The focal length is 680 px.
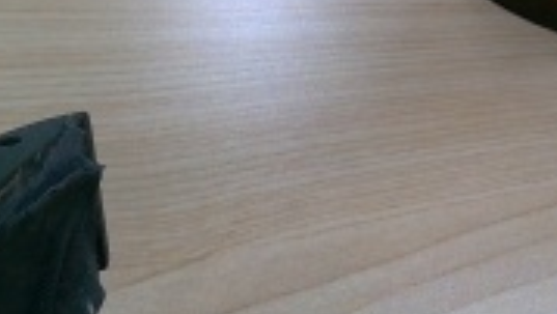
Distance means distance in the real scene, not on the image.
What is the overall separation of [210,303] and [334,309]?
0.079 feet

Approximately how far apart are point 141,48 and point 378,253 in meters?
0.08

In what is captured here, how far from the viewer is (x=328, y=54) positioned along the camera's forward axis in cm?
18.8

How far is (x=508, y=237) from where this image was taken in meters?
0.15

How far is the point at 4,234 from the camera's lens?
2.63 inches

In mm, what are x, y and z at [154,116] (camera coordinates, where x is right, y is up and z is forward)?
(-29, 10, 164)

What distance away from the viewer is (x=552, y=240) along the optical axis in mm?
152

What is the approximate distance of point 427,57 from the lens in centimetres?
19.2

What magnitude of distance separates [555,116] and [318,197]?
0.251 ft

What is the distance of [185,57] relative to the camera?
0.18 metres

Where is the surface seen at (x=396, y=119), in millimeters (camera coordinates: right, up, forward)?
(31, 10, 173)

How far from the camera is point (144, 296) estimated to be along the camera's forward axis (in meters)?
0.13

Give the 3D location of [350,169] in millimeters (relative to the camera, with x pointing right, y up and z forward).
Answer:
(17, -3, 160)

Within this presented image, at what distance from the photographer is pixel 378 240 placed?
147mm

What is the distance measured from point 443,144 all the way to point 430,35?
0.149 feet

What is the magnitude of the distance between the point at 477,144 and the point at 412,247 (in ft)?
0.13

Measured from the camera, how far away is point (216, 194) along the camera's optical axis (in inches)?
5.95
